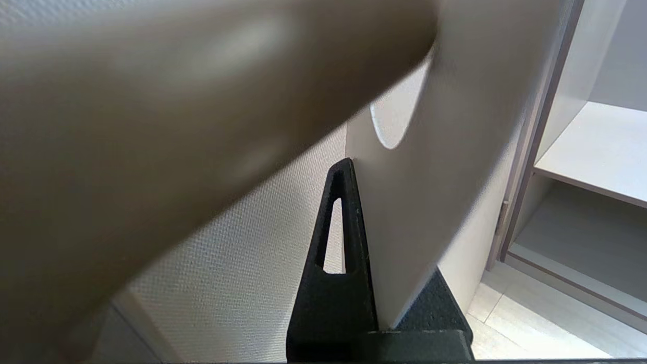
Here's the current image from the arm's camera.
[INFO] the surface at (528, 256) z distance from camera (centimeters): 110.2
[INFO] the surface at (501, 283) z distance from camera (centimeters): 108.0
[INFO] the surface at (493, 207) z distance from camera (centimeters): 81.6
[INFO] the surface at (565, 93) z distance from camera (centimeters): 87.1
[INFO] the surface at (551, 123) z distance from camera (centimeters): 87.6
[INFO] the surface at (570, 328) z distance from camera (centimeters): 93.9
